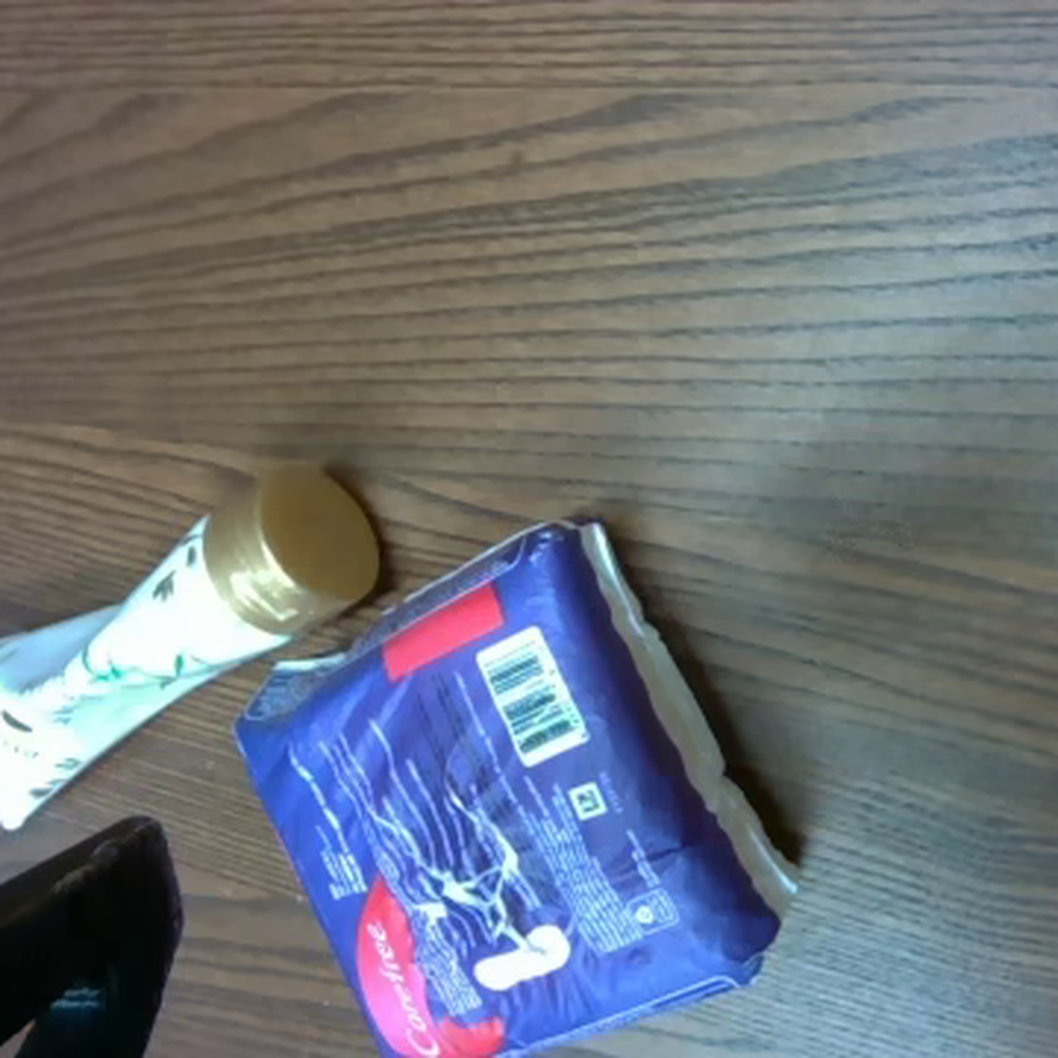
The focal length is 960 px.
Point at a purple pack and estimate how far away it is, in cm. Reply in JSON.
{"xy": [551, 880], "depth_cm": 25.0}
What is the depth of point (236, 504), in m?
0.279
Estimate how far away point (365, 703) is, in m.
0.257
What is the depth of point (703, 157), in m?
0.270
